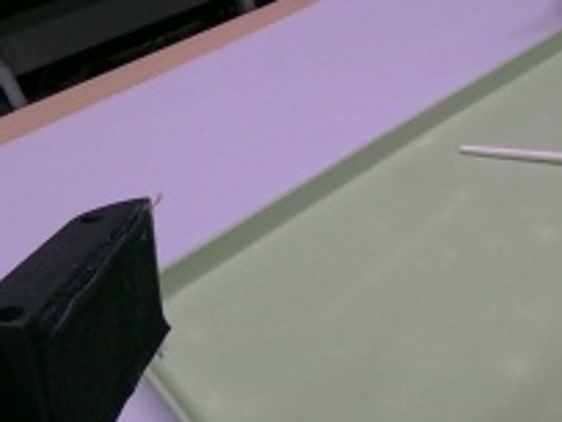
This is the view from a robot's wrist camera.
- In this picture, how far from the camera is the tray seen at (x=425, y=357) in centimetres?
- 22.4 centimeters or so.
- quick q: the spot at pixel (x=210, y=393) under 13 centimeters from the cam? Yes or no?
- No.
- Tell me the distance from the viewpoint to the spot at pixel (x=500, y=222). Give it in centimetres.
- It's roughly 27.6 centimeters from the lens.
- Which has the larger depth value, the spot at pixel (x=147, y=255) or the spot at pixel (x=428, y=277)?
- It's the spot at pixel (x=428, y=277).
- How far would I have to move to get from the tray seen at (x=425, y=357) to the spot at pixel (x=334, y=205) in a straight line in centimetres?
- Estimated: 10.8 centimeters.
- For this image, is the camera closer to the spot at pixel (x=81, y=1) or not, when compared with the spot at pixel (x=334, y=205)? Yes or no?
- No.
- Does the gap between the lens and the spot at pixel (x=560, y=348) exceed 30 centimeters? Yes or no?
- No.
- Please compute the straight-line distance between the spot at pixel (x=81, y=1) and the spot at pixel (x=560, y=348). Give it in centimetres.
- Around 146.8 centimeters.
